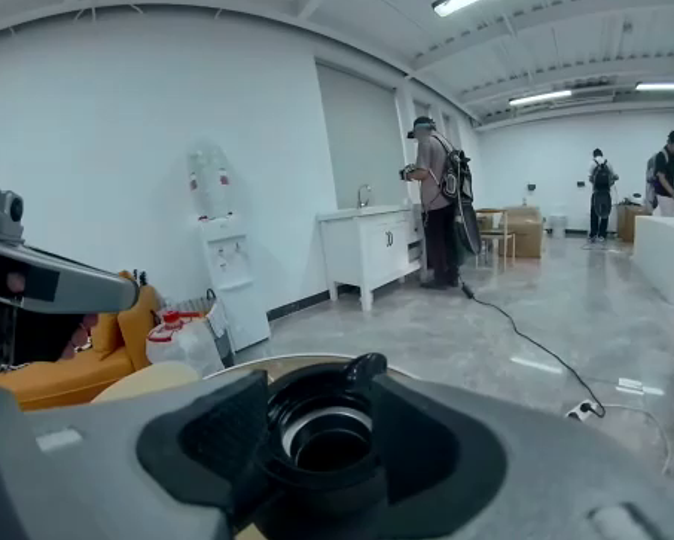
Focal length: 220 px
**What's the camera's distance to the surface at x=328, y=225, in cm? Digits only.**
195.7

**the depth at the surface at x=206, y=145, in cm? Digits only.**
119.0

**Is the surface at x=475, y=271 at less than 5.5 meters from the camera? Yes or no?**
Yes

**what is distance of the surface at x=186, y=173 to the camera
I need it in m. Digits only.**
1.275

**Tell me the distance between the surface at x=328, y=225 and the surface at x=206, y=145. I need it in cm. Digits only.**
115.5

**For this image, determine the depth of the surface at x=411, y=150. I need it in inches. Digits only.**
120.5

